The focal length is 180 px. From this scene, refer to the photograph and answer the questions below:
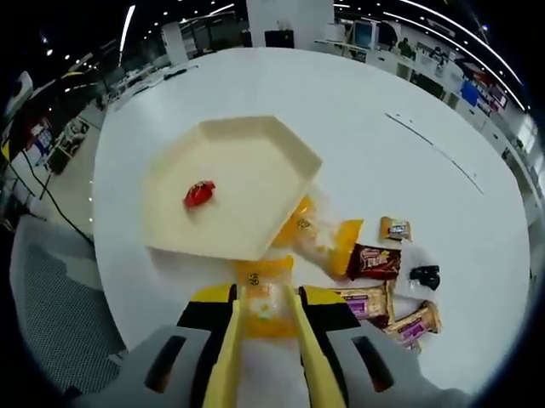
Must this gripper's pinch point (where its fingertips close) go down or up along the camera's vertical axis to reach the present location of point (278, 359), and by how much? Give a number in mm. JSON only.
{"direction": "down", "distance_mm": 69}

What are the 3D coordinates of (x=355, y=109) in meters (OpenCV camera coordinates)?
(0.177, -0.202, 0.297)

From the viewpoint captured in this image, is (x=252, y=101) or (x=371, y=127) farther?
(x=252, y=101)

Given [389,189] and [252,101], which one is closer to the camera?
[389,189]

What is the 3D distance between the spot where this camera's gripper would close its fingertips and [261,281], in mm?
17

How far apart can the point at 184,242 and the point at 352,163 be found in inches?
8.71

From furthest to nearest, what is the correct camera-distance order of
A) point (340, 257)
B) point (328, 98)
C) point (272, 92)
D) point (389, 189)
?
point (272, 92)
point (328, 98)
point (389, 189)
point (340, 257)

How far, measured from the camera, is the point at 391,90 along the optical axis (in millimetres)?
385

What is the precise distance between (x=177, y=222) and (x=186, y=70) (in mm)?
1045

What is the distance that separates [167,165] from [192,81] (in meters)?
0.56

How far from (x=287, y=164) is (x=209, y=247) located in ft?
0.42

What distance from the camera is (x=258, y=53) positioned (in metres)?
0.75

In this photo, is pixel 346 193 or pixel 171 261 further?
pixel 346 193

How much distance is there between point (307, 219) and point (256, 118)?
16.6 centimetres

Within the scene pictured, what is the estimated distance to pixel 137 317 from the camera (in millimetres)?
128

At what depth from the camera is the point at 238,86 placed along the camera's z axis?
40.7 centimetres

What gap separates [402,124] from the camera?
0.879ft

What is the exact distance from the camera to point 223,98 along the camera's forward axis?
36.6 cm

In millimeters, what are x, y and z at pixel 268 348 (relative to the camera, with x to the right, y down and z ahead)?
(0, 116, 114)

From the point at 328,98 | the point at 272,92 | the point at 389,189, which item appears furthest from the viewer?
the point at 272,92

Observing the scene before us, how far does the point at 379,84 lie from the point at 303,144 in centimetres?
52.3

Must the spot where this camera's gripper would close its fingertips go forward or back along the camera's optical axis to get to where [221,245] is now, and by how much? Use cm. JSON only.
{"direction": "forward", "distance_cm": 3.7}

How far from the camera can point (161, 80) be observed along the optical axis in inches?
27.86

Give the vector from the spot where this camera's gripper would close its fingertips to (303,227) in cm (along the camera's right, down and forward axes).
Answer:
(1.8, -3.9, 2.2)

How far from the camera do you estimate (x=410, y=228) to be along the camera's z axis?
156mm

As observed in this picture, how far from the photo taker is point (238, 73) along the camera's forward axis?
1.618 feet

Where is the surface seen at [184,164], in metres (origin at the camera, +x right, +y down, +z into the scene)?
(-0.121, -0.062, 0.233)
